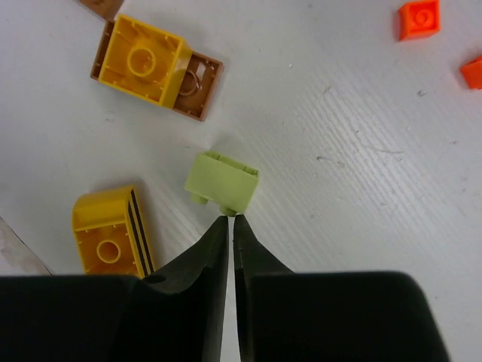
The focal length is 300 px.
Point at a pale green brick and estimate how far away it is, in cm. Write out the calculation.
Position in the image: (223, 181)
Opposite edges: (191, 169), (252, 197)
Size in pixels = √((252 − 191)² + (197 − 169)²) = 67 px
Real size ≈ 3.2 cm
Depth = focal length × real size ÷ size in pixels = 300 × 3.2 ÷ 67 = 14.3 cm
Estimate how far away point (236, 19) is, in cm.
15.8
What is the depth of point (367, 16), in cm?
15.4
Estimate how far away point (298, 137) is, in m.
0.165
